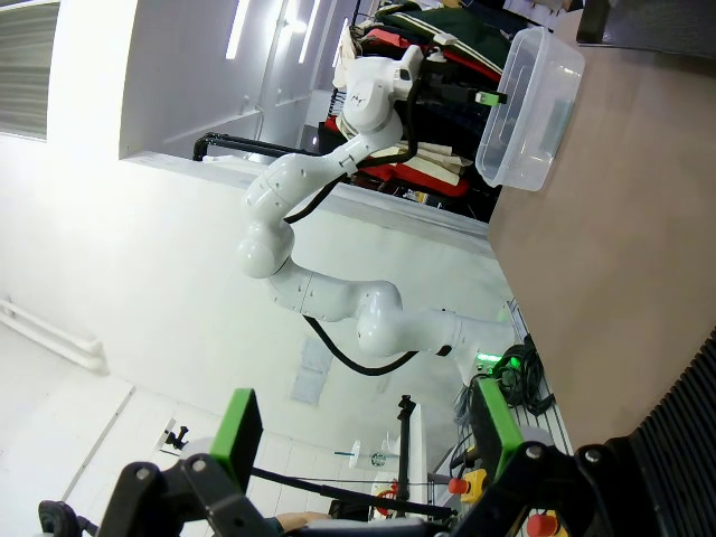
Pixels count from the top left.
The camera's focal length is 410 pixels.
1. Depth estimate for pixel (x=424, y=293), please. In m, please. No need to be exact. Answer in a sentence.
In this image, the depth of pixel (x=424, y=293) is roughly 2.1 meters.
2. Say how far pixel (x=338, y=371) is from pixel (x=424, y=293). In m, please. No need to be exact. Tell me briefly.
Straight-line distance, pixel (x=338, y=371) to pixel (x=424, y=293): 0.8 meters.
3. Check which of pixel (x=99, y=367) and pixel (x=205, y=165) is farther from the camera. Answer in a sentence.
Of pixel (x=99, y=367) and pixel (x=205, y=165), the more remote from the camera is pixel (x=99, y=367).
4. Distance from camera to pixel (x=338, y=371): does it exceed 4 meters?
no
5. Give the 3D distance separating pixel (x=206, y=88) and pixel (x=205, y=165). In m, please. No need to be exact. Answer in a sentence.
Pixel (x=206, y=88) and pixel (x=205, y=165) are 1.0 meters apart.
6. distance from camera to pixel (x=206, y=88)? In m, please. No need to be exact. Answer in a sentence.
The distance between the lens and pixel (x=206, y=88) is 2.7 meters.
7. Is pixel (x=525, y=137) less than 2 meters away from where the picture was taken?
yes
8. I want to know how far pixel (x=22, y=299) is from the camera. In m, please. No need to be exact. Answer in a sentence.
Looking through the camera, pixel (x=22, y=299) is about 2.5 meters away.
